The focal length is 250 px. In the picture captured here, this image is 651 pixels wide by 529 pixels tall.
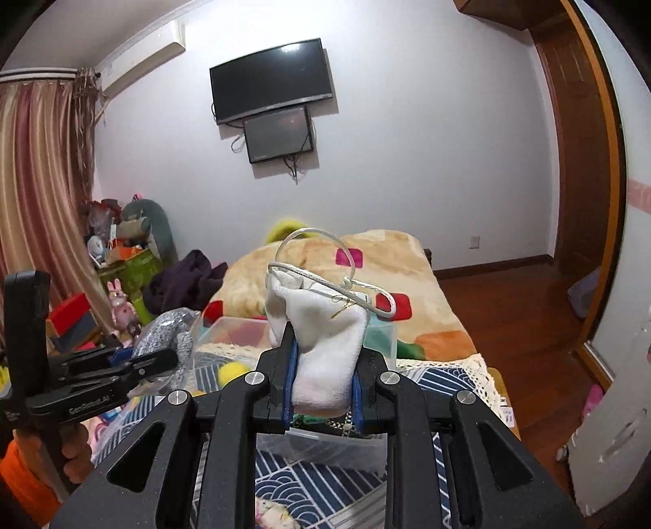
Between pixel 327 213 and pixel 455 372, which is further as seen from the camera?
pixel 327 213

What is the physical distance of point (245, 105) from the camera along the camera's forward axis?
1208mm

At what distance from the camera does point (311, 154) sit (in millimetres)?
1378

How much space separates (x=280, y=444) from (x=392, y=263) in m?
0.638

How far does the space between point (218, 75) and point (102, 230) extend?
1.405 meters

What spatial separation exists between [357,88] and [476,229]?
1205 millimetres

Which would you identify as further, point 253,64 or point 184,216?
point 184,216

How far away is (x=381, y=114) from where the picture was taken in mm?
1242

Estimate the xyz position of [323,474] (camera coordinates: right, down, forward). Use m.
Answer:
(0.005, 0.196, 0.183)

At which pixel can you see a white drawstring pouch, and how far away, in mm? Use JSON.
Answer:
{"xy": [322, 338], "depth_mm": 92}

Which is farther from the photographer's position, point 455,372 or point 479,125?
point 479,125

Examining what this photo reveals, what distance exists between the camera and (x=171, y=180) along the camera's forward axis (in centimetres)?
147.1

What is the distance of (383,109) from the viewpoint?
122.9cm

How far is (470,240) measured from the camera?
1.516 m

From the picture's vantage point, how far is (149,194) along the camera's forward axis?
1.514 metres

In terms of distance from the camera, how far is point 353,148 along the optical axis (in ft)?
4.422

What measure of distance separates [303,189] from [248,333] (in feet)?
4.089

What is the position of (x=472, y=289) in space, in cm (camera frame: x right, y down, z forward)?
(103.7, 12.4, 145.3)
